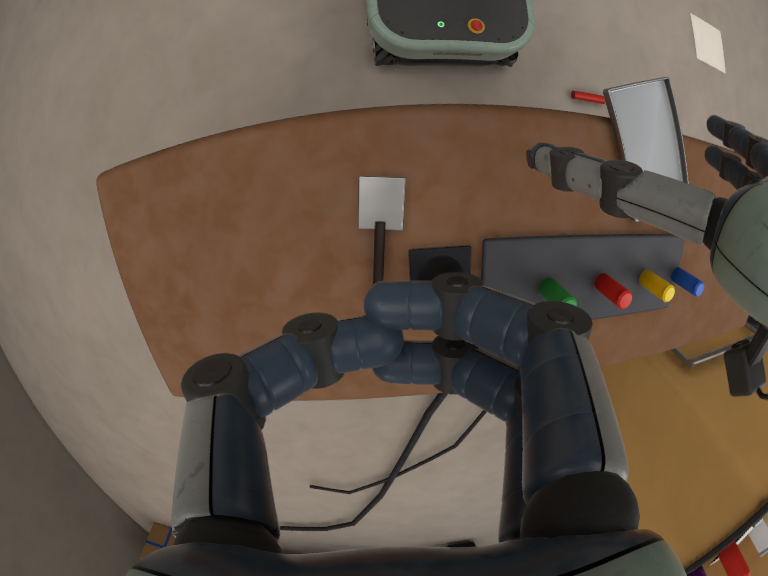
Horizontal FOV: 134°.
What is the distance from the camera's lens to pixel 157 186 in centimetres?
33.2

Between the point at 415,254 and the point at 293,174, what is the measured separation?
16.5 centimetres

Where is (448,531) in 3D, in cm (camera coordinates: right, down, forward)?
(56.1, 212.0, 228.0)

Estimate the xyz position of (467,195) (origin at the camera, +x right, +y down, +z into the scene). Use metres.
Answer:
(0.093, -0.103, 0.350)

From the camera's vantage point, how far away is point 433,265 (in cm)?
37.2

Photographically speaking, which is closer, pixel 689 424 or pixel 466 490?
pixel 689 424

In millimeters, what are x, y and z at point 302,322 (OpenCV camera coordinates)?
(-26, 11, 103)

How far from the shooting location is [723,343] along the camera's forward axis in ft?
2.59

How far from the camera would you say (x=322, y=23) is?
855 mm

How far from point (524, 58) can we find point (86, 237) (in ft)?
6.78

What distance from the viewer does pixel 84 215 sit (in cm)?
109.2

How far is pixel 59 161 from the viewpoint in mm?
962

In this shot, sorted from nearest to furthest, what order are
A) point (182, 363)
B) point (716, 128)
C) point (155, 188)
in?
point (716, 128) → point (155, 188) → point (182, 363)

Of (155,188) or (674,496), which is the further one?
(674,496)

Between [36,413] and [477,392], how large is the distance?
403.3 centimetres

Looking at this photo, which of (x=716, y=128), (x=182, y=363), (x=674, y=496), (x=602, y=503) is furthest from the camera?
(x=674, y=496)

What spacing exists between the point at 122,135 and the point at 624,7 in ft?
7.17

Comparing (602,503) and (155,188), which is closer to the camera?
(602,503)

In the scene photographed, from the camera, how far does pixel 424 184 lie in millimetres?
345

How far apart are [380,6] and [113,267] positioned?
1.55 metres

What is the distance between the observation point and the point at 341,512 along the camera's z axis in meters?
2.06

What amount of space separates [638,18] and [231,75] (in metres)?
1.69

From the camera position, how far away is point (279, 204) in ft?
1.15
